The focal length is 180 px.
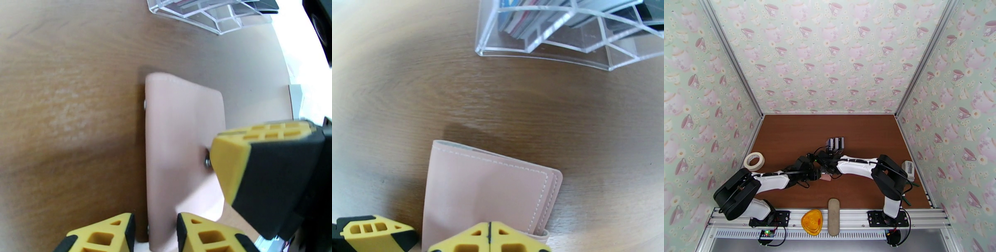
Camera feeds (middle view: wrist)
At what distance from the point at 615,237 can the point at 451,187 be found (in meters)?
0.142

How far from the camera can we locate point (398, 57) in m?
0.114

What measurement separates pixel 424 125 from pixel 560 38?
11.1 cm

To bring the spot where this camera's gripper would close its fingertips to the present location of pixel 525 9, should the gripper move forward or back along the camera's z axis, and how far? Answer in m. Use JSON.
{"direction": "back", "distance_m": 0.032}

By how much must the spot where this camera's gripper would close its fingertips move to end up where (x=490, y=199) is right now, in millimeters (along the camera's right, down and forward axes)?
(-5, -12, 9)

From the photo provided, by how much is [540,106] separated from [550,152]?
2.9cm

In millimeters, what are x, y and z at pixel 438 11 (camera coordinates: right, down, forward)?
(-47, -104, 108)

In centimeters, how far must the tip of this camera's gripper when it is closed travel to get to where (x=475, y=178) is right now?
3.0

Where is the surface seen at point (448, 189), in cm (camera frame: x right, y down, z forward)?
(-2.9, 3.2, 10.2)

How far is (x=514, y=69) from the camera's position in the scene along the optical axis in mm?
105

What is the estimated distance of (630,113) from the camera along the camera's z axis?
96 mm

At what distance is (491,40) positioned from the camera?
101 millimetres

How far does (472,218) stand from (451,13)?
150 millimetres

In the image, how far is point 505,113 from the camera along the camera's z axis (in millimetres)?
107

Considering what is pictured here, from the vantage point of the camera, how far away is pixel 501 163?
0.324 ft

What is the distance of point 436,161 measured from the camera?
101 mm

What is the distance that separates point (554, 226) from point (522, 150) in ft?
0.201

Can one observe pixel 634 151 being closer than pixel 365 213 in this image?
Yes

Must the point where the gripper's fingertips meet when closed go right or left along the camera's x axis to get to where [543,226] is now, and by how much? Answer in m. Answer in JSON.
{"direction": "right", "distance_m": 0.030}

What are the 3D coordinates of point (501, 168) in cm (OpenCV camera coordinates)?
(0.3, 1.8, 9.9)

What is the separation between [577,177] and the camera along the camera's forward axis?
103 mm

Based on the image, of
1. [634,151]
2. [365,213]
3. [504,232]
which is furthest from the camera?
[365,213]

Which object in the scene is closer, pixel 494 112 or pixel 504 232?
pixel 504 232

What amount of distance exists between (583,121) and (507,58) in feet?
0.208

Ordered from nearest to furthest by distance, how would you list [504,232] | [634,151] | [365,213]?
[504,232] < [634,151] < [365,213]

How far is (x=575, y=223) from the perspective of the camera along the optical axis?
0.105 meters

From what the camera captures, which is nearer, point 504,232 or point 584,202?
point 504,232
